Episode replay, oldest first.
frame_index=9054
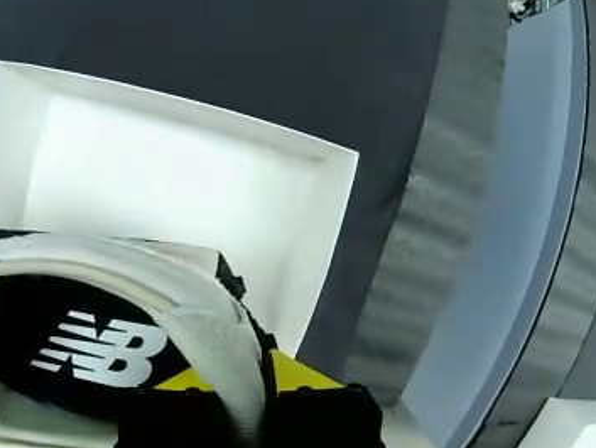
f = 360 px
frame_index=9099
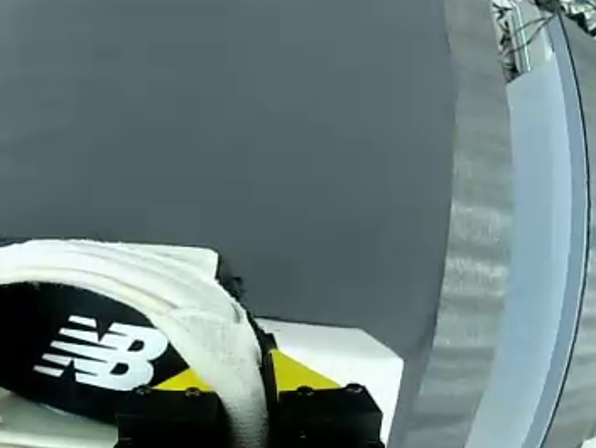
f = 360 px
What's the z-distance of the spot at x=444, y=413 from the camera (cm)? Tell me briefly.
About 46.7cm.

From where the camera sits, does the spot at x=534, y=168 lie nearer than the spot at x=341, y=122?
nope

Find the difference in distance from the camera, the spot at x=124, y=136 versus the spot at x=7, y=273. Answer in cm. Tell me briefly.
Around 35.4cm deeper.

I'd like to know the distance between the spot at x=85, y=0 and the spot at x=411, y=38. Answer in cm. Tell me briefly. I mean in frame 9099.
Close to 54.8cm.

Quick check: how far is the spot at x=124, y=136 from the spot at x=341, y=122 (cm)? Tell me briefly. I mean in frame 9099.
29.9cm

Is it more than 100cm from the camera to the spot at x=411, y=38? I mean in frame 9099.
nope

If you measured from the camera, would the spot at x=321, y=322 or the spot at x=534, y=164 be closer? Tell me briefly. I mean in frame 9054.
It's the spot at x=321, y=322.

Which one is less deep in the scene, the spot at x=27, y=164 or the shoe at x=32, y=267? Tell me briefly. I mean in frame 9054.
The shoe at x=32, y=267.

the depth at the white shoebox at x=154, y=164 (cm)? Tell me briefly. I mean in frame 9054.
The white shoebox at x=154, y=164 sits about 40.3cm away.

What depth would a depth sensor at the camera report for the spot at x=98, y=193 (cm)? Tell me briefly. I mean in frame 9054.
39.5cm.

